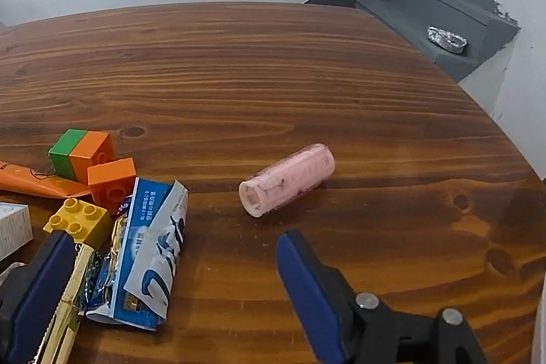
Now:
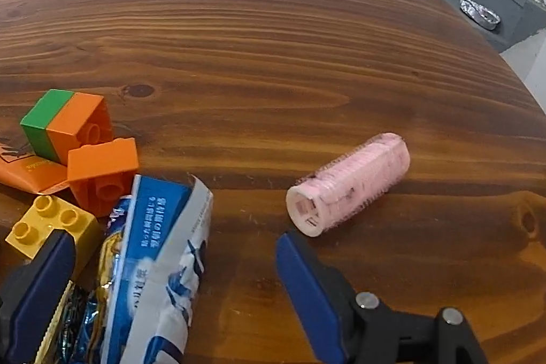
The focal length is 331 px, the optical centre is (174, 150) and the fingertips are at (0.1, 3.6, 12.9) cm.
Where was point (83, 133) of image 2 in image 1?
[95, 158]
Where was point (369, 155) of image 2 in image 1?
[297, 158]
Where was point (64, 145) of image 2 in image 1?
[82, 165]
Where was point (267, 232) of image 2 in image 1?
[227, 218]
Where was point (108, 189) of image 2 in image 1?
[115, 193]
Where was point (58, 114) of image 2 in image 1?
[77, 145]
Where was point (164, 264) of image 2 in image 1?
[155, 229]
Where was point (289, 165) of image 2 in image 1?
[244, 175]
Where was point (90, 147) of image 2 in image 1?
[102, 165]
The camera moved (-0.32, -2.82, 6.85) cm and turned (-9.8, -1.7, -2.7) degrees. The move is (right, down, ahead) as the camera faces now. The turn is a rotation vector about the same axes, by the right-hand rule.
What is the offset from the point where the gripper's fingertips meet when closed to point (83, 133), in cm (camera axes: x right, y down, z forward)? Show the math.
Same point in image 1: (95, 158)
Lens distortion: small
With the camera's turn undone = (95, 158) rotated by (9.8, 1.7, 2.7) degrees = (106, 98)
Parallax in y = 98 - 133 = -35 px
Pixels from centre = 98 - 150 = -52 px
Depth = (focal length * move down - pixels from centre * move ahead) / parallax = (331 * (-2.82) - (-52) * 6.85) / (-35) = (-933.42 - (-356.2)) / (-35) = -577.22 / (-35) = 16.5 cm
Right of the camera ~ -4.7 cm
Down from the camera ~ -0.9 cm
Offset = (right, down, depth) - fingertips = (-4.7, -0.9, 16.5) - (0.1, 3.6, 12.9) = (-4.8, -4.5, 3.6) cm
Between the fingers? no
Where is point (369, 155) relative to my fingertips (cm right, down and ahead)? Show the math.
Same point in image 1: (297, 158)
Lens distortion: too large to triangulate
Depth ~ 13.5 cm
Right of the camera ~ 9.1 cm
Down from the camera ~ 0.2 cm
Offset = (right, down, depth) - fingertips = (9.1, 0.2, 13.5) - (0.1, 3.6, 12.9) = (9.0, -3.4, 0.6) cm
Between the fingers? no
